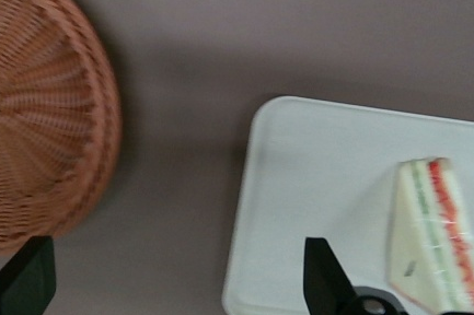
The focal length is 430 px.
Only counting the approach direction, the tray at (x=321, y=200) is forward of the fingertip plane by 10.4 in.
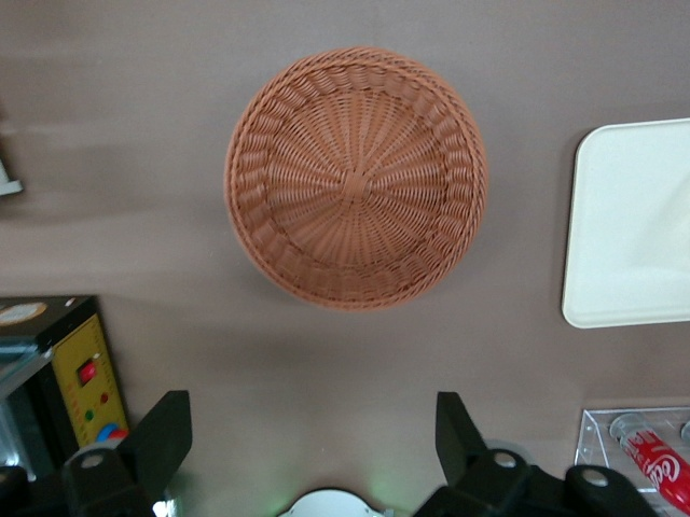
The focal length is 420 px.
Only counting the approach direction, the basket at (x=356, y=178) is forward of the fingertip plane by 14.2 in.
